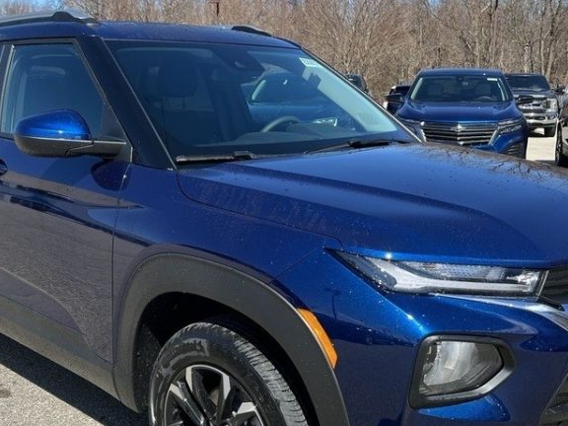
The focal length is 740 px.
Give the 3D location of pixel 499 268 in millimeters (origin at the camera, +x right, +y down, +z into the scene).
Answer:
(597, 155, 2064)

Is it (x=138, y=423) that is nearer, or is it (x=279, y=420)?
(x=279, y=420)

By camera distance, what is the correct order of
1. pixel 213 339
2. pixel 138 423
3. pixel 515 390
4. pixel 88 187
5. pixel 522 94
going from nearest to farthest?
pixel 515 390 < pixel 213 339 < pixel 88 187 < pixel 138 423 < pixel 522 94

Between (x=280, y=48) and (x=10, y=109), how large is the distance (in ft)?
4.61

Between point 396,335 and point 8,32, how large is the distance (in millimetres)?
2669

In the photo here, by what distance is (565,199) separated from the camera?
2.54 metres

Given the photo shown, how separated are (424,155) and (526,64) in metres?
42.7

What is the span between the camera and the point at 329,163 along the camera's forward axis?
9.21ft

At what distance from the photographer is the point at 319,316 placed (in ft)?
6.80

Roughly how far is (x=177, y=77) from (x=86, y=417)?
1677 millimetres

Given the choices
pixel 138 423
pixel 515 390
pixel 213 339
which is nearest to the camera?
pixel 515 390

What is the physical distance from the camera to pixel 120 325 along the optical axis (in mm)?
2736

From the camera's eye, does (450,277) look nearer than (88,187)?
Yes

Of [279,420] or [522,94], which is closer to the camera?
[279,420]

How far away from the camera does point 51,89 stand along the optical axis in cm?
328

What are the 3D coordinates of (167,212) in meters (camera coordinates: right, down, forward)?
(-0.40, 0.00, 2.54)

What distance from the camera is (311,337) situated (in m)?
2.08

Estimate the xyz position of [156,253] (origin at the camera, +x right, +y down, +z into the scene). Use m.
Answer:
(-0.44, 0.14, 2.52)

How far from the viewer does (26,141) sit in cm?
277

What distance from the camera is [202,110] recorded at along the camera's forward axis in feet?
10.2

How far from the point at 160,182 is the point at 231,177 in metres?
0.27

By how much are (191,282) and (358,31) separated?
2686cm

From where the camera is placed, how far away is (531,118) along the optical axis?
19422 millimetres
